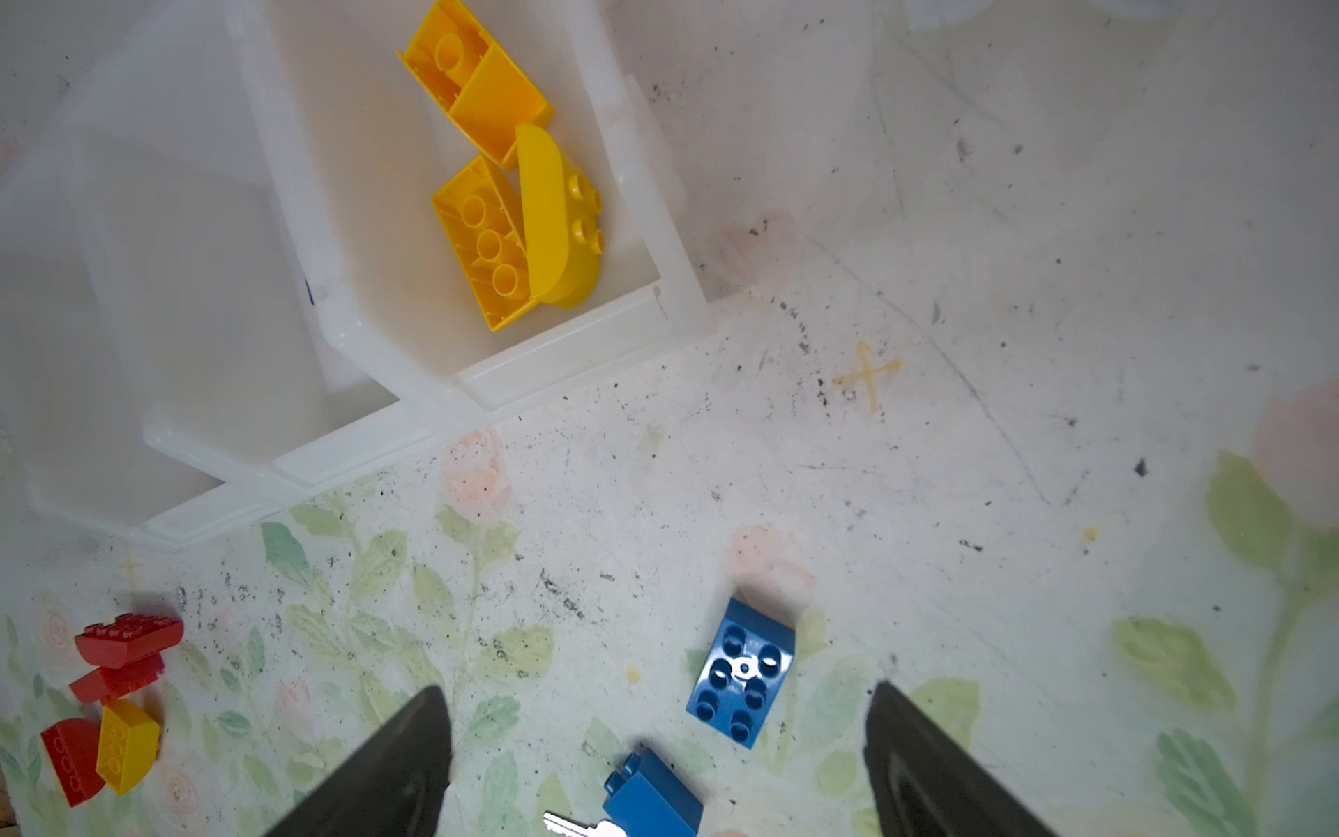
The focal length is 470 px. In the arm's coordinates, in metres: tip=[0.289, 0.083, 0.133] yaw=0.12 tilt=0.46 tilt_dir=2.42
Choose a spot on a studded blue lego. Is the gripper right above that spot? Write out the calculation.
Studded blue lego: pixel (750, 655)
Where the gripper would land: (747, 523)
Error right in the picture ~ 0.005 m
Error up in the picture ~ -0.047 m
Picture right, in the arm's axes = (cos(yaw), sin(yaw)) = (cos(0.12), sin(0.12)) = (0.993, 0.120)
Picture up, in the arm's axes = (-sin(yaw), cos(yaw)) = (-0.120, 0.993)
Move = error right * picture right + error up * picture up = 0.005 * (0.993, 0.120) + (-0.047) * (-0.120, 0.993) = (0.011, -0.046) m
New position = tip + move = (0.289, 0.083) + (0.011, -0.046) = (0.300, 0.037) m
Distance to move = sqrt(0.011**2 + (-0.046)**2) = 0.047 m
Lined up (within 0.02 m)? 0.047 >= 0.02, so no
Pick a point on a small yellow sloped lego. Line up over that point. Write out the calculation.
Small yellow sloped lego: pixel (457, 62)
Where the gripper would land: (747, 523)
Error right in the picture ~ -0.113 m
Error up in the picture ~ 0.177 m
Picture right, in the arm's axes = (cos(yaw), sin(yaw)) = (cos(0.12), sin(0.12)) = (0.993, 0.120)
Picture up, in the arm's axes = (-sin(yaw), cos(yaw)) = (-0.120, 0.993)
Move = error right * picture right + error up * picture up = -0.113 * (0.993, 0.120) + 0.177 * (-0.120, 0.993) = (-0.133, 0.162) m
New position = tip + move = (0.289, 0.083) + (-0.133, 0.162) = (0.156, 0.245) m
Distance to move = sqrt((-0.133)**2 + 0.162**2) = 0.210 m
Lined up to begin with (within 0.02 m)? 0.210 >= 0.02, so no
